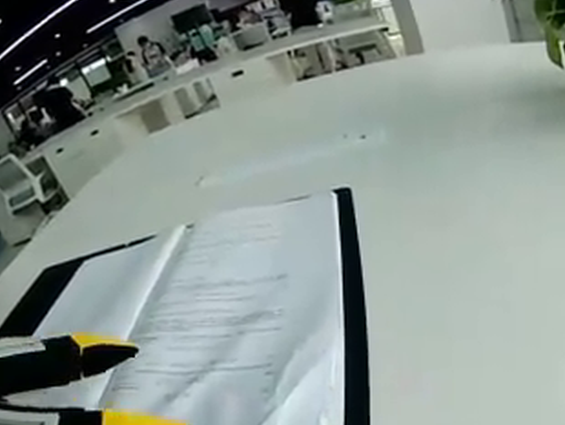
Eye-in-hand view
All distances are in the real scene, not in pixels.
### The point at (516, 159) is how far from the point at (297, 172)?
It comes to 286 mm.

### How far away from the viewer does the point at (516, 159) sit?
Somewhere near 386 mm.

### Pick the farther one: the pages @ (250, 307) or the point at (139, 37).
Looks like the point at (139, 37).

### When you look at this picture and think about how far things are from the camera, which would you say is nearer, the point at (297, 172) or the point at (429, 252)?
Should be the point at (429, 252).

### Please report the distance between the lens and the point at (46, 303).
Somewhere near 437 mm.

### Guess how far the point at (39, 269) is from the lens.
Around 560 mm.

